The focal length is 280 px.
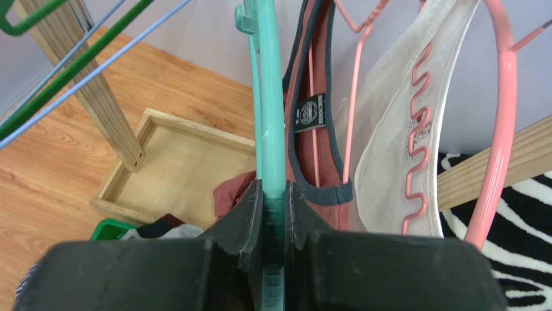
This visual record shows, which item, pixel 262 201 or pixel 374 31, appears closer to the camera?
pixel 262 201

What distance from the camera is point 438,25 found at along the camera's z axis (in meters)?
0.303

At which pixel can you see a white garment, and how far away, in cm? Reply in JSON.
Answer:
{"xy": [388, 129], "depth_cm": 36.8}

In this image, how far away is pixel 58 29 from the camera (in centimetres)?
29.5

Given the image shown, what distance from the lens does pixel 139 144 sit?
23.93 inches

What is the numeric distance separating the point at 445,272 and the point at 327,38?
30.6 centimetres

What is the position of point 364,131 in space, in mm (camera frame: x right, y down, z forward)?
(143, -36, 432)

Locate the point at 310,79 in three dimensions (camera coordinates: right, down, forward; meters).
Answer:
(0.046, -0.089, 0.332)

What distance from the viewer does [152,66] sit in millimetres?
741

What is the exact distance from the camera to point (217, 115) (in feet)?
2.327

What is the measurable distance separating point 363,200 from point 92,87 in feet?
1.296

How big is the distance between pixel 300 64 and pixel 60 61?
0.281 metres

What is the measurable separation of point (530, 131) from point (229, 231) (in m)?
0.343

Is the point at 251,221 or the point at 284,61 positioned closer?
the point at 251,221

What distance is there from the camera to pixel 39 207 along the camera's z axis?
21.39 inches

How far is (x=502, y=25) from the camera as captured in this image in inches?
8.01

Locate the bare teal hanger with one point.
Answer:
[271,97]

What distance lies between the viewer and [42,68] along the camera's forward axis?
70.0cm

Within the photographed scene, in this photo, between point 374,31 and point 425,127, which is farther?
point 374,31
